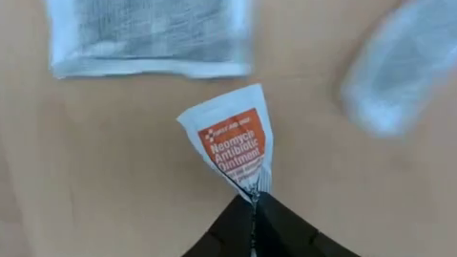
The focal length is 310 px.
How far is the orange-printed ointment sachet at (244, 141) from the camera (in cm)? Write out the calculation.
Physical size ≈ 2.5 cm
Edge pixels: (205, 161), (270, 129)
Size in the image = √((270 - 205)² + (161 - 129)²) = 72 px
Distance from the camera = focal length × physical size / size in the image = 310 × 2.5 / 72 = 10.8 cm
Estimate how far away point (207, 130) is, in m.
0.10
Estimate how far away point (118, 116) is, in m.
0.10
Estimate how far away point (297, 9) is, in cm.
9.9
